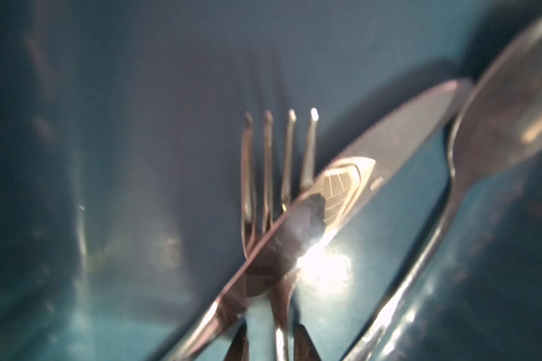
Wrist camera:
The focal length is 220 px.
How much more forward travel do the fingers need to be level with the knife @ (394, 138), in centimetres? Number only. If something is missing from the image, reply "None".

0.6

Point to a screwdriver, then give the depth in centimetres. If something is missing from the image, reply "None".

None

